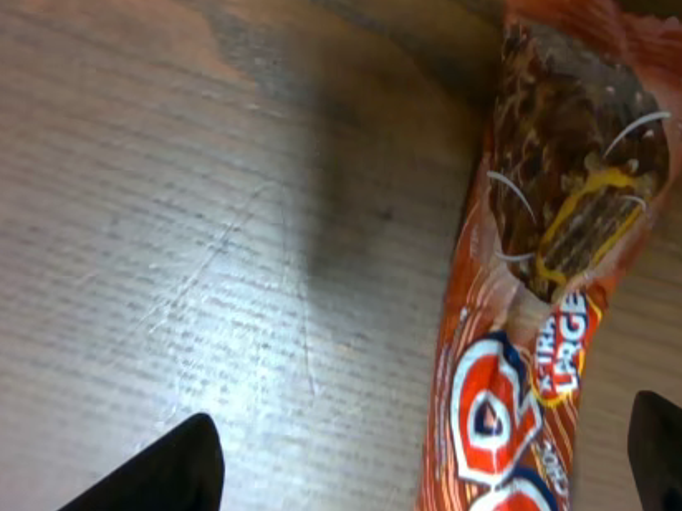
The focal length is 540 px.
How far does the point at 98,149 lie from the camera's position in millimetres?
127

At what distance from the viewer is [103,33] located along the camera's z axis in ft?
0.393

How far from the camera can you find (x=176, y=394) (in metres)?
0.143

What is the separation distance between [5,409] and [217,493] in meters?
0.080

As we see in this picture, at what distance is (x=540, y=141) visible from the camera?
3.92 inches

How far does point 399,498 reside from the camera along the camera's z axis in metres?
0.148

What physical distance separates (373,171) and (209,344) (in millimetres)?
60

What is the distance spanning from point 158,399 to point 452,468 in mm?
77

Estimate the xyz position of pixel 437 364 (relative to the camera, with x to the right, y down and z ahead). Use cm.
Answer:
(2.3, 2.6, 12.4)

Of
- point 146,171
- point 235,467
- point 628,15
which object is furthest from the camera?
point 235,467

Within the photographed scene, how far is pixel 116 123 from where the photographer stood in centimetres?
12.5

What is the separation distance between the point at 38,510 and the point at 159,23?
13.1 centimetres

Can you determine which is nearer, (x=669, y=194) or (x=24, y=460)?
(x=669, y=194)

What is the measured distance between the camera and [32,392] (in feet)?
0.478

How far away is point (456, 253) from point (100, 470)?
111mm

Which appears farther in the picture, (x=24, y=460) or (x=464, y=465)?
(x=24, y=460)

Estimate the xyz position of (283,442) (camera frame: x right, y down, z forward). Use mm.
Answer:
(-15, 50, 145)

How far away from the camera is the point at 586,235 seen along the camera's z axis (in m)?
0.099

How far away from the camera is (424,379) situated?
0.451ft

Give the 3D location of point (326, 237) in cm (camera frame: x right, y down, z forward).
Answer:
(-0.3, -0.4, 12.9)

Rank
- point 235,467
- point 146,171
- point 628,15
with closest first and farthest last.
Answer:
point 628,15 → point 146,171 → point 235,467

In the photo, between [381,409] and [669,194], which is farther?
[381,409]

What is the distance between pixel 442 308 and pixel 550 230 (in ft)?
0.123
